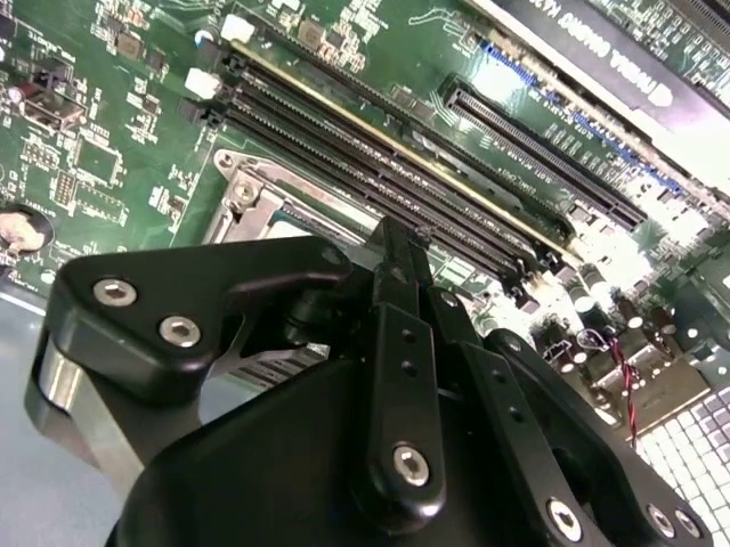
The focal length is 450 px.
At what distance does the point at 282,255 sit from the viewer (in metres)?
0.10

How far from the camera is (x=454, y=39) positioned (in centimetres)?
14.8

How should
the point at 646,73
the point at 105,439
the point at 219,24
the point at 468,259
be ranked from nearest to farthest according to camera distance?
the point at 105,439 < the point at 646,73 < the point at 219,24 < the point at 468,259

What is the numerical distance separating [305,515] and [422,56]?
14.2 centimetres

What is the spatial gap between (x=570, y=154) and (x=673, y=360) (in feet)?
0.36

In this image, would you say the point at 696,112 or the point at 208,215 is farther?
the point at 208,215

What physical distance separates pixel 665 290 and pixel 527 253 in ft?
0.22

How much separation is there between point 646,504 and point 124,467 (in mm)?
86

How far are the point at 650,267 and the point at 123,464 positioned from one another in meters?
0.20

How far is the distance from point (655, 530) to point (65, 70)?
0.21 meters

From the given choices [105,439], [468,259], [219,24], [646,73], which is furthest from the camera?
[468,259]

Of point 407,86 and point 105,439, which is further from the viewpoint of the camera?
point 407,86

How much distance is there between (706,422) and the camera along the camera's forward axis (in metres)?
0.18

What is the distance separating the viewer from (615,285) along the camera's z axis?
0.20 metres

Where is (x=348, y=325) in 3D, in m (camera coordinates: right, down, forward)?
(-0.004, 0.013, 0.112)

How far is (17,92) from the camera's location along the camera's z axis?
15.6 cm

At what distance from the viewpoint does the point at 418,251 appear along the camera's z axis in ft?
0.48

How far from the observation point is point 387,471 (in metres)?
0.06

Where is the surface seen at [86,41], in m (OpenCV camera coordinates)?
(-0.097, -0.080, 0.156)

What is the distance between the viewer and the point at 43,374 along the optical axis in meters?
0.07

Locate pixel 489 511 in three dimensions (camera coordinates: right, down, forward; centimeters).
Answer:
(2.0, 3.7, 7.0)

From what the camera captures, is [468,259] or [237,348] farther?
[468,259]

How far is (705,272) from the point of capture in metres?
0.19
